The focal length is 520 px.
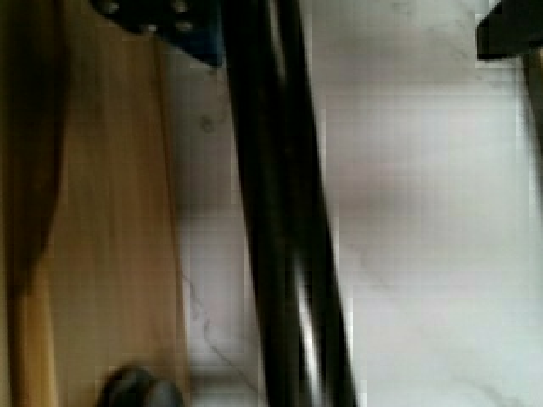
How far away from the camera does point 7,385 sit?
0.090 meters

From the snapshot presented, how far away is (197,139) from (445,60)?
107 mm

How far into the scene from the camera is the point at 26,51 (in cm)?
11.0

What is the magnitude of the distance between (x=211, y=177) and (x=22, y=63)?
0.387 ft

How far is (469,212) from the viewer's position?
0.685 ft

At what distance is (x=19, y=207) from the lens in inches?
3.97

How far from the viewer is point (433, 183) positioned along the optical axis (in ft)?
0.694

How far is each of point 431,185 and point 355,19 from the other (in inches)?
3.01

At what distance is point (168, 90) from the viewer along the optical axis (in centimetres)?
22.7

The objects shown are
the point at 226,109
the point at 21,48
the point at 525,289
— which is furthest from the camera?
the point at 226,109

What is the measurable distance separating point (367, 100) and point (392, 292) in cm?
7.8

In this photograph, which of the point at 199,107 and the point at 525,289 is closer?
the point at 525,289

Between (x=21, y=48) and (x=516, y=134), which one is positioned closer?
(x=21, y=48)

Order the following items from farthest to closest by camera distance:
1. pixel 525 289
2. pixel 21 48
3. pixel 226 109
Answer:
pixel 226 109 > pixel 525 289 > pixel 21 48

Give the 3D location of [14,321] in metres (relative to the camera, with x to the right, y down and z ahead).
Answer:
(-0.047, 0.022, 0.095)

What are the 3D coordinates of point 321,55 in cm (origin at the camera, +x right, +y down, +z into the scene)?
(2.1, -6.3, 22.2)

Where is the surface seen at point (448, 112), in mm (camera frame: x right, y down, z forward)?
(71, -36, 213)

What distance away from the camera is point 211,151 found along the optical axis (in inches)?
8.77

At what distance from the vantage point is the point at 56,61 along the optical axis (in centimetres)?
12.4

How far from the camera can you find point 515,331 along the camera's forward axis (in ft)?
0.666

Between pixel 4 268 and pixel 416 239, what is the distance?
158mm

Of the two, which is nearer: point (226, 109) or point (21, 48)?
point (21, 48)

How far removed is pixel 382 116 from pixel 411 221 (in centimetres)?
4.4
